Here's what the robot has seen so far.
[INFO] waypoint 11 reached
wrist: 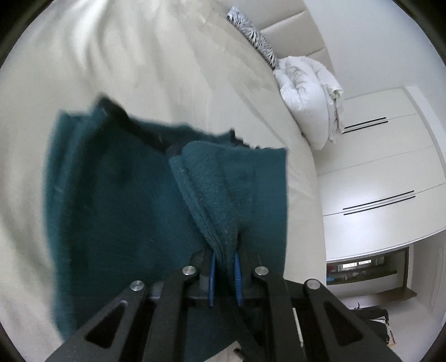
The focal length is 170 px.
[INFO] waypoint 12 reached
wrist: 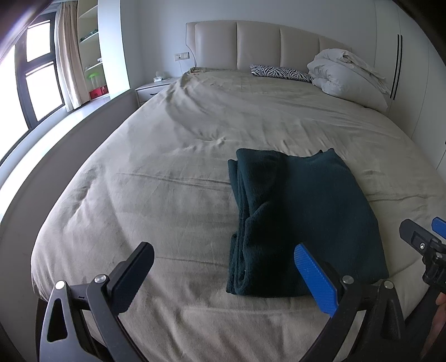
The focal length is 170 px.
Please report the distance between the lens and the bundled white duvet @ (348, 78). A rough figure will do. 78 centimetres.
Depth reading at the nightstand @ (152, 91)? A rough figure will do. 158 centimetres.
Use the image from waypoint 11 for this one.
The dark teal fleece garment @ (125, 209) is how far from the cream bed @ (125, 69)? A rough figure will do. 16 centimetres.
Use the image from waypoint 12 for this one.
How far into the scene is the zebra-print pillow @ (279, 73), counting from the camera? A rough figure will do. 127 centimetres.
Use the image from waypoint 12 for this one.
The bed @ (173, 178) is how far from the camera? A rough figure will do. 32 centimetres.
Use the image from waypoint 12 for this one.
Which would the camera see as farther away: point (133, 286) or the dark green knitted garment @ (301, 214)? The dark green knitted garment @ (301, 214).
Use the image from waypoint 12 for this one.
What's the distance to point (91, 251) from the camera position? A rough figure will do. 21 centimetres.
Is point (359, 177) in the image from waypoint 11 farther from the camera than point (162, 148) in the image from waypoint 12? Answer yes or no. Yes.
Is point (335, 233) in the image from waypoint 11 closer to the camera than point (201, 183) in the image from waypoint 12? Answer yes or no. No.
